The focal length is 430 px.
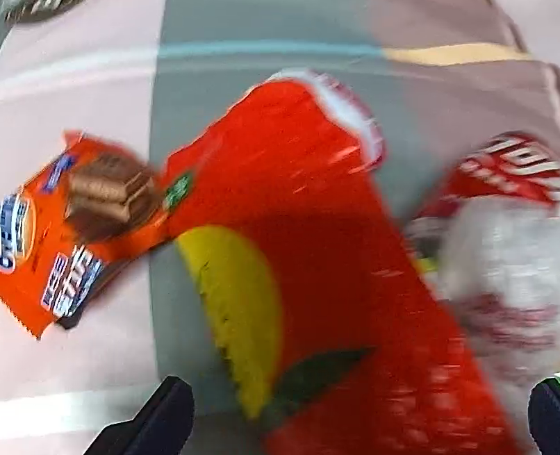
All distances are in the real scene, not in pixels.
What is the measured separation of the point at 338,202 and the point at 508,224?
0.056 meters

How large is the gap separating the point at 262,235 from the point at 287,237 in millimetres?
10

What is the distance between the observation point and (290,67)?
0.261 metres

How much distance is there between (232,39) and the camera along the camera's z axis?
0.888 feet

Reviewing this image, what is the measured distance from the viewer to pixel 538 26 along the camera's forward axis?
1.039 ft

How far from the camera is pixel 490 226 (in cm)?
12.5

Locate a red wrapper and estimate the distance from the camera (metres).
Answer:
(344, 317), 0.125 metres

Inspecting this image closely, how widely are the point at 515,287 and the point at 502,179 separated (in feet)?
0.245

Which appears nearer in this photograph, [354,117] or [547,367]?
[547,367]

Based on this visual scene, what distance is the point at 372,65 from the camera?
10.83 inches

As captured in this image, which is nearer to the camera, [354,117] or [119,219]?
[119,219]

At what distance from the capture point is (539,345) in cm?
11.4

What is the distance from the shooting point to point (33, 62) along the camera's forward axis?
24.8cm

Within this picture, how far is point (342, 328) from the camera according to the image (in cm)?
12.4

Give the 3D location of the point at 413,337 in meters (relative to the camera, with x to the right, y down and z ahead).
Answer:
(0.038, 0.031, 0.115)

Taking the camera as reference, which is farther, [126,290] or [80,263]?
[126,290]

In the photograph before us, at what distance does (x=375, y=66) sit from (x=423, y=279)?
202 mm

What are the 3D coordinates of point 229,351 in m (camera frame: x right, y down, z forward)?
(-0.019, 0.045, 0.152)
